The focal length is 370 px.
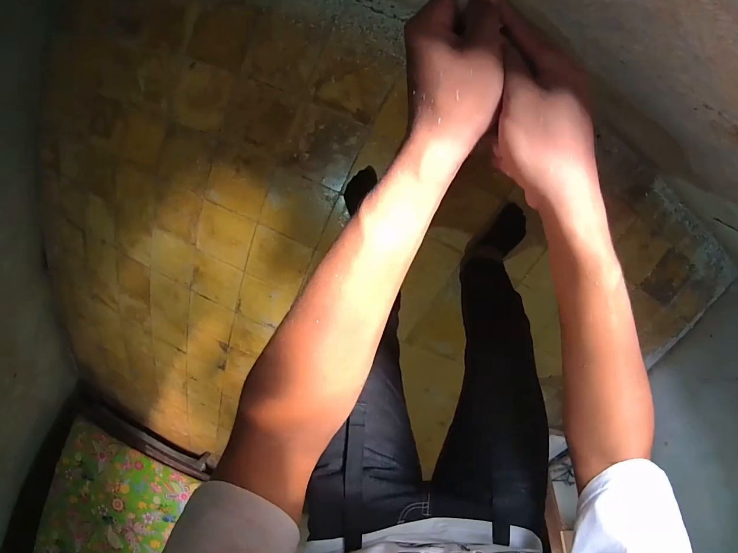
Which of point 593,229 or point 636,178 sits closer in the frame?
point 593,229

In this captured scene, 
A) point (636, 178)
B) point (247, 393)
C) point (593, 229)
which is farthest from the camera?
point (636, 178)

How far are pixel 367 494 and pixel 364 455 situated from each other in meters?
0.060

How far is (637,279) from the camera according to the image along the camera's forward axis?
98.3 cm

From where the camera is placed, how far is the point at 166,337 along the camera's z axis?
1434 mm

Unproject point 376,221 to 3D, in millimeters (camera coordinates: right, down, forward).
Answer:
(4, -33, 219)

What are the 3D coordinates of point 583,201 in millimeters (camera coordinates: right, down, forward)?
(119, -43, 177)

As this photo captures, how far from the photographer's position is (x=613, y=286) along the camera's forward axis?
0.620ft

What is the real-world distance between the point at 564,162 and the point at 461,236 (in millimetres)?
903

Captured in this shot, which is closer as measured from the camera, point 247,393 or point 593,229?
point 593,229

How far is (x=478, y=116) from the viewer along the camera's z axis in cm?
19.2

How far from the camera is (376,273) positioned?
0.229m

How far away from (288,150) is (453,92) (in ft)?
2.740

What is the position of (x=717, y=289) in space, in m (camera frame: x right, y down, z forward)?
(1.350, 0.048, 0.937)

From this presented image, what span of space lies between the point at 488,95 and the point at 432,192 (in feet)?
0.227

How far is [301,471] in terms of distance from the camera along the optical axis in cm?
24.2

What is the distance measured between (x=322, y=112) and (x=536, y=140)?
81.3 centimetres

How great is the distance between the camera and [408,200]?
0.214m

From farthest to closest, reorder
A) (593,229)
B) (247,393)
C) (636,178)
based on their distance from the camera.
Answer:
(636,178)
(247,393)
(593,229)

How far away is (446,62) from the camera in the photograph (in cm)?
17.7

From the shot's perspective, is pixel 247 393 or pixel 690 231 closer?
pixel 247 393

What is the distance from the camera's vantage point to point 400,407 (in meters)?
0.587

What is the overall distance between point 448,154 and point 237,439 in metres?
0.242
